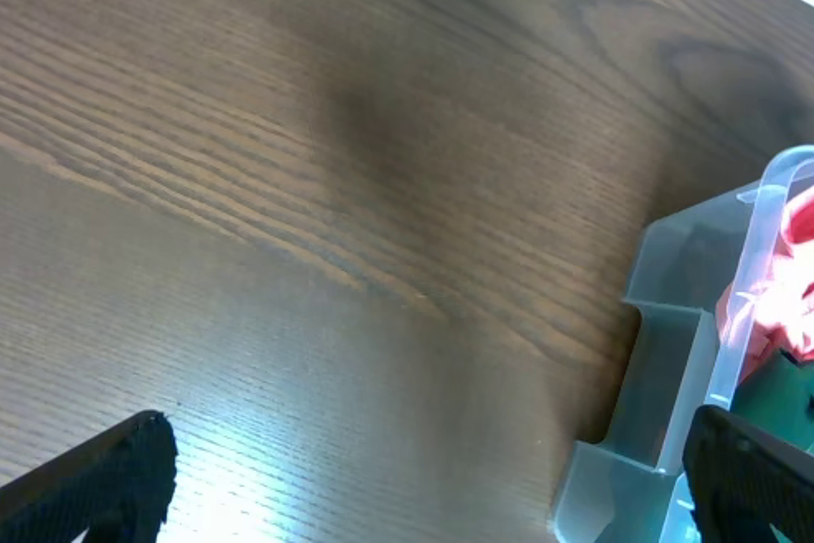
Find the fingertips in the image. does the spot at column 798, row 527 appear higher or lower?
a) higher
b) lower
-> b)
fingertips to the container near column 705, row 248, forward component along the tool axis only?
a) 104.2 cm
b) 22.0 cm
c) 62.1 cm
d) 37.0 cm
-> b)
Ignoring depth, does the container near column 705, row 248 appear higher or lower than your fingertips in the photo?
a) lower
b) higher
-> b)
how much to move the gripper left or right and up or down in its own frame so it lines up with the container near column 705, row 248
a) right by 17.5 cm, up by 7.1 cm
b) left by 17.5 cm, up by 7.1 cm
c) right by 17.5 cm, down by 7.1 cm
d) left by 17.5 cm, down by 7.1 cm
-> c)
